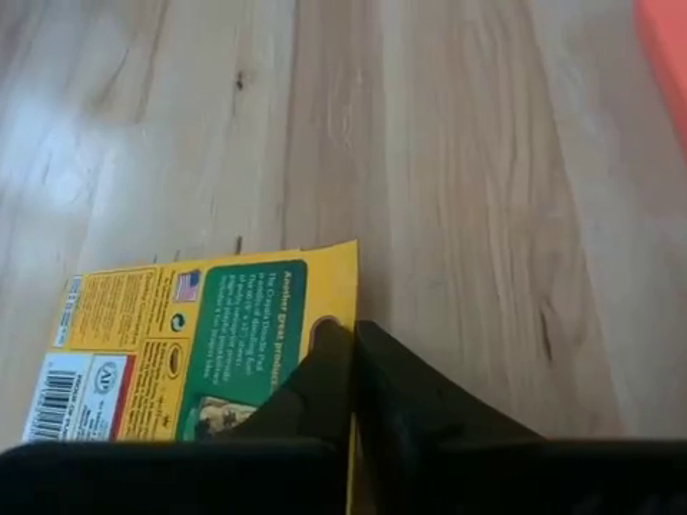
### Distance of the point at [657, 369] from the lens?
9.2 centimetres

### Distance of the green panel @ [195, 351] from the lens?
11.5 centimetres

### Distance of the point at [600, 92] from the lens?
11.6 centimetres

